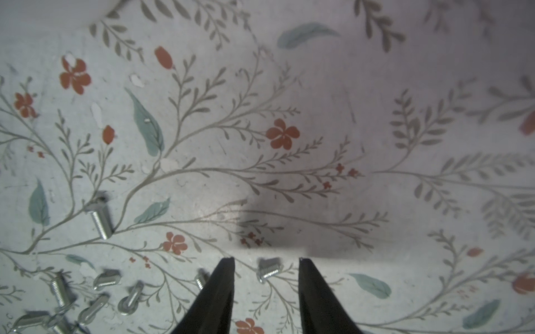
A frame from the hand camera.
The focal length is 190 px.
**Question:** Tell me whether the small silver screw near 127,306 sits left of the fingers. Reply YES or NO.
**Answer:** YES

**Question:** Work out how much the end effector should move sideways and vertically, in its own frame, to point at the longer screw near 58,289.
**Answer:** 145 mm to the left, 44 mm down

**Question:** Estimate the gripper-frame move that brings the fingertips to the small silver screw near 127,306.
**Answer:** 91 mm to the left, 45 mm down, 7 mm forward

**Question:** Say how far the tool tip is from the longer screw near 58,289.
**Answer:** about 152 mm

